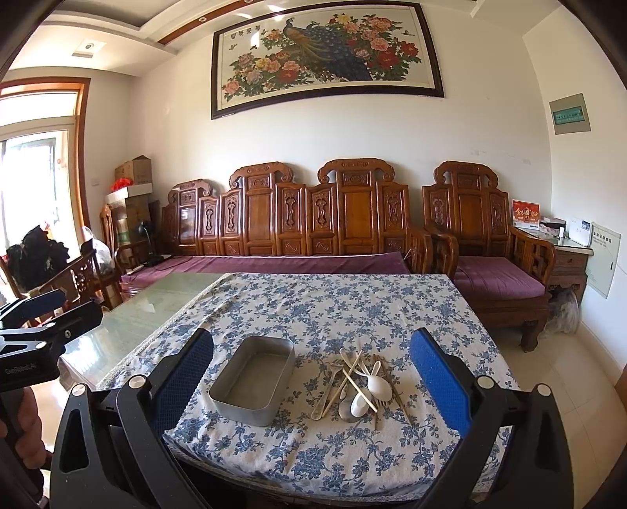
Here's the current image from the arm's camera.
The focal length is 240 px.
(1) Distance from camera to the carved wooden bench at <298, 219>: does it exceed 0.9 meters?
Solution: yes
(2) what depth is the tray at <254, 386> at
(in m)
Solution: ~0.4 meters
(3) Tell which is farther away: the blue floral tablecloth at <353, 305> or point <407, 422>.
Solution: the blue floral tablecloth at <353, 305>
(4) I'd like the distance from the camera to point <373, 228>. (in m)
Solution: ~1.5 meters
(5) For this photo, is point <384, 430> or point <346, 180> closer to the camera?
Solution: point <384, 430>
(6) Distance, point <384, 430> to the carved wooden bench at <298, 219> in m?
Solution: ~1.5 meters
